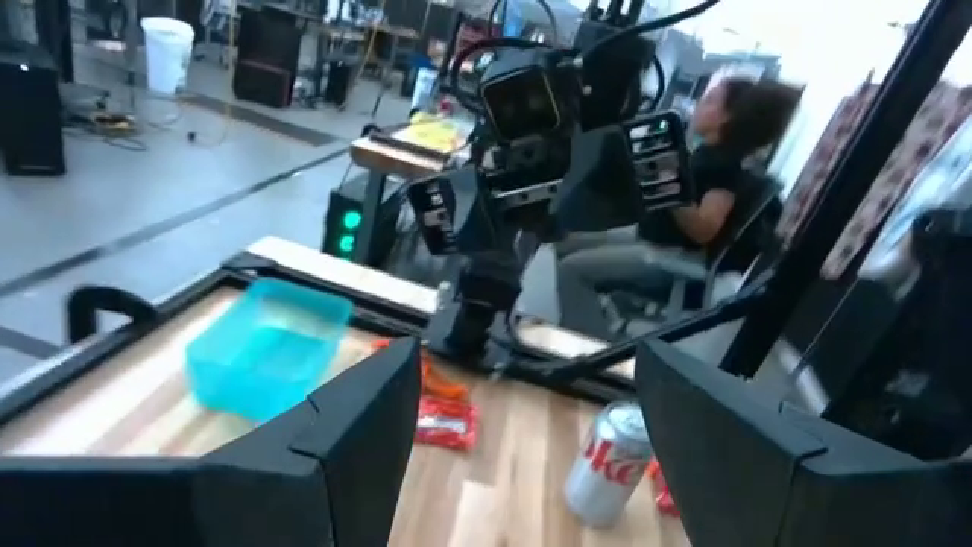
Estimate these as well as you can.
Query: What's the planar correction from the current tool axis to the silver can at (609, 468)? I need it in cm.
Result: 10.8 cm right / 28.7 cm down
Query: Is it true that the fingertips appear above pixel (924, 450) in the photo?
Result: yes
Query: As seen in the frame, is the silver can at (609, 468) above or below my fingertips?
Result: below
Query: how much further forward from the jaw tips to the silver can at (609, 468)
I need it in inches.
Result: 11.6 in
